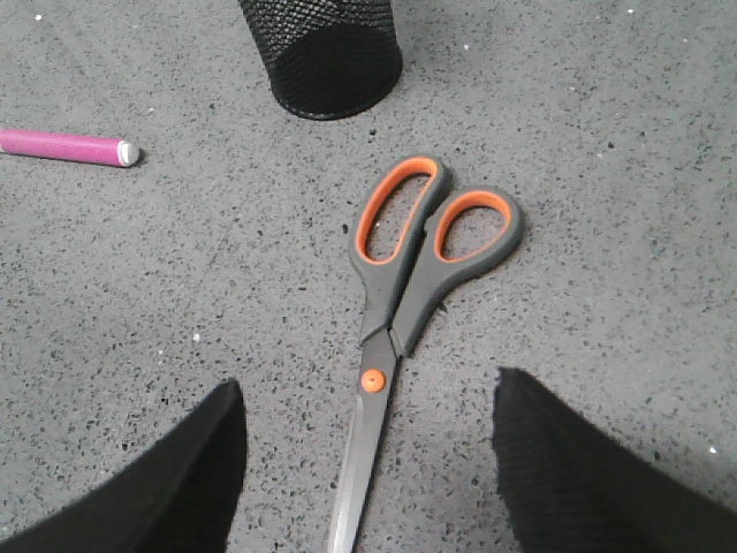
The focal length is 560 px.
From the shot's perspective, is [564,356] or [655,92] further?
[655,92]

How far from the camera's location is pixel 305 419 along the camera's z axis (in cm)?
24.0

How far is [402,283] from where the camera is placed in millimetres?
256

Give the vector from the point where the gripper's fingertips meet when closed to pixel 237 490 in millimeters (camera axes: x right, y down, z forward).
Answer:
(-25, 9, -13)

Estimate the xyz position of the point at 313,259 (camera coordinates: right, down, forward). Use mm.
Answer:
(-30, -2, 282)

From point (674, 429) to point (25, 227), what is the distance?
0.34 m

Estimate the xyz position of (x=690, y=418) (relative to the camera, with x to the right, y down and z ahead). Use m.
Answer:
(0.119, 0.058, 0.214)

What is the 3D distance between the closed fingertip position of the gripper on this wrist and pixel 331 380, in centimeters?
13.3

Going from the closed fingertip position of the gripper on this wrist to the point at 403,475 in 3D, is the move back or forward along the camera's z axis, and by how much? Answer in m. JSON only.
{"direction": "forward", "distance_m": 0.105}

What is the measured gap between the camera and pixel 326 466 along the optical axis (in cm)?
22.9

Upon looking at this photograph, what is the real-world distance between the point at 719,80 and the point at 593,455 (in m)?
0.29

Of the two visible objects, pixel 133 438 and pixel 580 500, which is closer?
pixel 580 500

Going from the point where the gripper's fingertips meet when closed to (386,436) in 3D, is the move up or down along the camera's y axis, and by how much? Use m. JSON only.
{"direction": "down", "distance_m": 0.038}

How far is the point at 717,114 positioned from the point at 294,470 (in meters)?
0.26

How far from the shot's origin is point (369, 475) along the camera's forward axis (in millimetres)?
220

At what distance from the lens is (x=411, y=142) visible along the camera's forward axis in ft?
1.02

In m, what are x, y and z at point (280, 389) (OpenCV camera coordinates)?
(-0.041, 0.055, 0.249)

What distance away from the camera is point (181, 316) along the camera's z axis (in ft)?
0.91

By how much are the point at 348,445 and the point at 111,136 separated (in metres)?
0.26

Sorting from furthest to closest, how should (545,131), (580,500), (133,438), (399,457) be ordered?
(545,131) > (133,438) > (399,457) > (580,500)

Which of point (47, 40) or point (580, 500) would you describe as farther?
point (47, 40)

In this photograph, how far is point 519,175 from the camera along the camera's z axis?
28.7 cm

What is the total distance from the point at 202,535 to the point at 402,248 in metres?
0.19

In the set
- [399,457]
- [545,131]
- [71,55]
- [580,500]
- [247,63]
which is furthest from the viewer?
[71,55]

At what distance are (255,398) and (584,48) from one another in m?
0.26

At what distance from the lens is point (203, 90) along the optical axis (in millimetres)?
367

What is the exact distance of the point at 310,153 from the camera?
0.32 m
